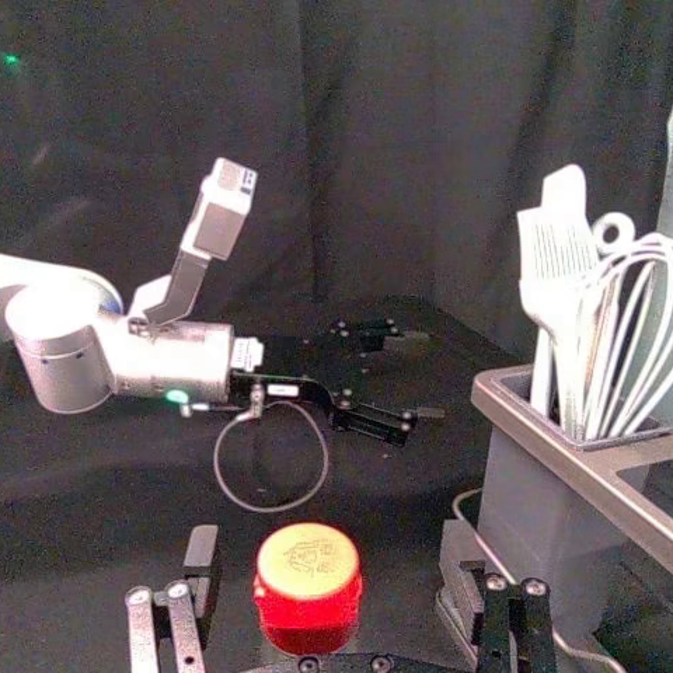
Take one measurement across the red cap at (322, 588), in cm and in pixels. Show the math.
Real size: about 3.0 cm
Edges: (254, 588), (362, 588)
Size in pixels = 362 - 254 = 108 px
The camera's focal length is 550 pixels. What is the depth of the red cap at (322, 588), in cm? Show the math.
Depth = focal length * real size / size in pixels = 550 * 3.0 / 108 = 15.3 cm
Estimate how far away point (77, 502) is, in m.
0.442
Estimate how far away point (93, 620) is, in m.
0.342
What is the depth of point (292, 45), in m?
0.683
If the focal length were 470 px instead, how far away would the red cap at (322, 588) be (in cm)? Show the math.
Depth = focal length * real size / size in pixels = 470 * 3.0 / 108 = 13.1 cm
